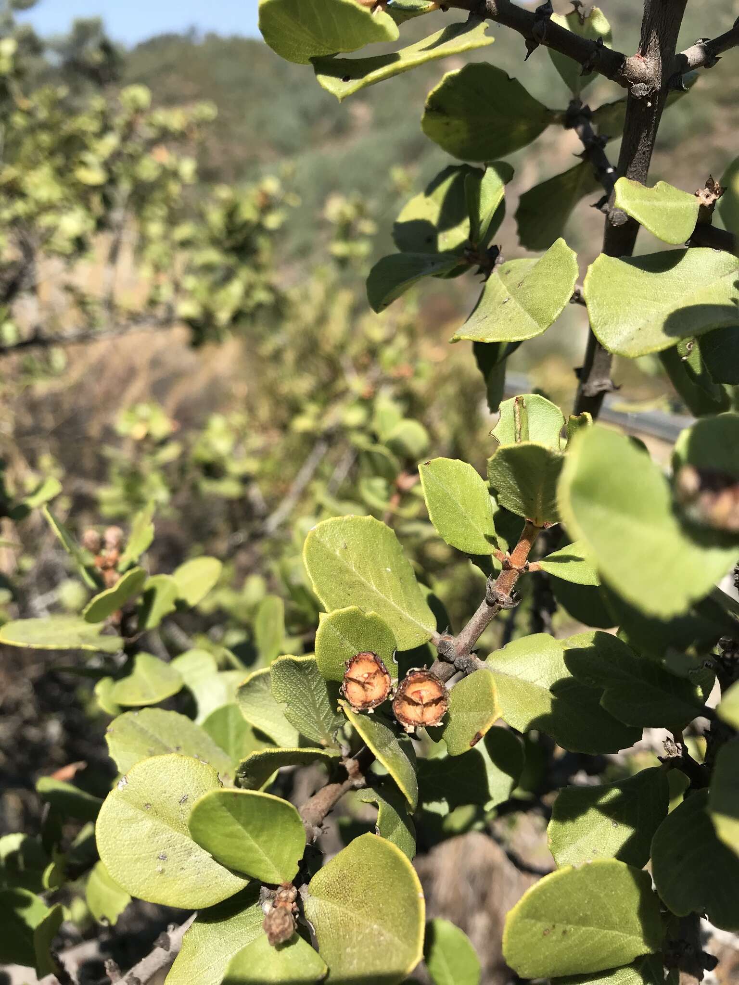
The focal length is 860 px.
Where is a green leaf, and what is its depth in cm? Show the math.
Location: (401, 59)
Edge pixels: (320, 83), (486, 30)
Size in the image = sqrt((486 - 320)^2 + (83 - 30)^2) = 174 px
True size: about 1.7 cm
Depth = focal length * true size / size in the image = 860 * 1.7 / 174 = 8.4 cm
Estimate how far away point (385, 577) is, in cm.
9.6
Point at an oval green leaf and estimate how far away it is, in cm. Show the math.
Location: (583, 922)
Edge pixels: (503, 946), (656, 898)
Size in the image = sqrt((656 - 503)^2 + (946 - 898)^2) = 160 px
True size: about 1.6 cm
Depth = focal length * true size / size in the image = 860 * 1.6 / 160 = 8.6 cm
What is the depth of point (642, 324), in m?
0.085
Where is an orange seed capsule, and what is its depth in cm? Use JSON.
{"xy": [421, 700], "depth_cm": 9.1}
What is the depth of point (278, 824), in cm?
8.3
